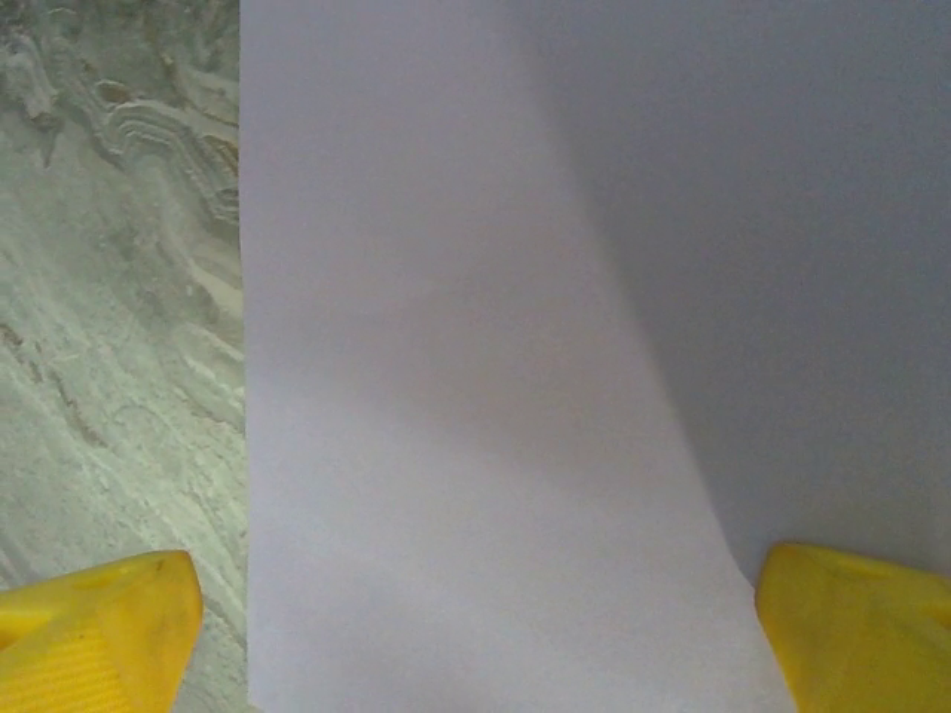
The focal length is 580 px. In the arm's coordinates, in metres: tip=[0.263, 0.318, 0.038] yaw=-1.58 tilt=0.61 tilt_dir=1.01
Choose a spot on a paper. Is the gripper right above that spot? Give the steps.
Paper: at (486, 534)
Where the gripper would land: (542, 524)
Gap right in the picture ≈ -0.012 m
Gap up in the picture ≈ -0.004 m
Picture right, in the arm's axes = (cos(yaw), sin(yaw)) = (cos(-1.58), sin(-1.58)) = (-0.009, -1.000)
Picture up, in the arm's axes = (-sin(yaw), cos(yaw)) = (1.000, -0.009)
Move = gap right · picture right + gap up · picture up = -0.012 · (-0.009, -1.000) + (-0.004) · (1.000, -0.009) = (-0.004, 0.012) m
Target = tip + move = (0.263, 0.318) + (-0.004, 0.012) = (0.259, 0.330) m
Length of the move = √((-0.004)² + 0.012²) = 0.013 m
Lined up (within 0.02 m)? 0.013 < 0.02, so yes
